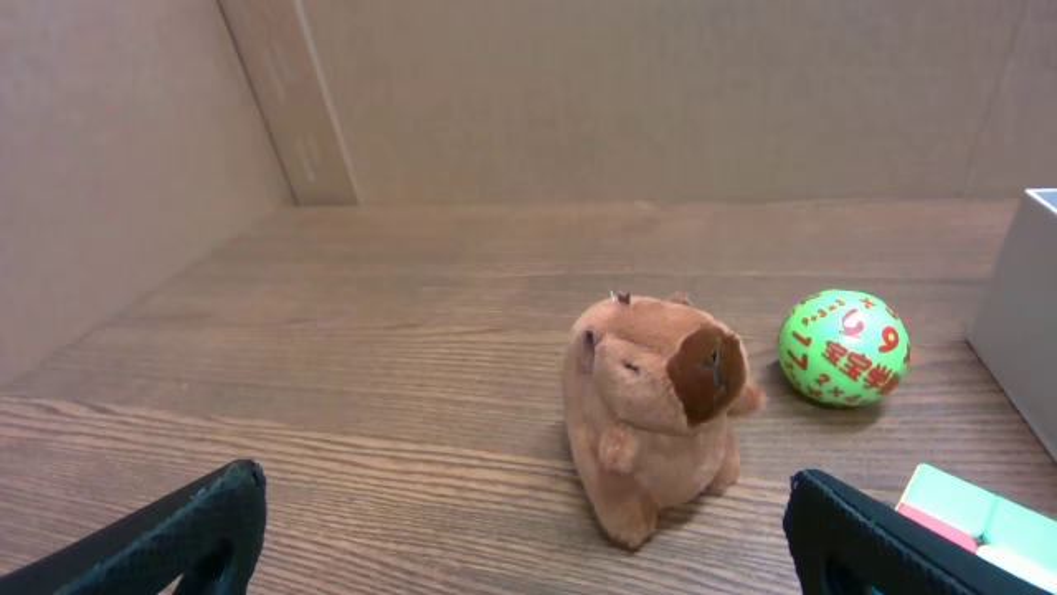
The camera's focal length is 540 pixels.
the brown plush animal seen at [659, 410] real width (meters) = 0.09
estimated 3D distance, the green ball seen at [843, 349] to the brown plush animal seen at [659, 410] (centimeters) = 13
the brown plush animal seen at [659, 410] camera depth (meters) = 0.21
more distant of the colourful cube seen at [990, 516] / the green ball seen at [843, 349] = green ball
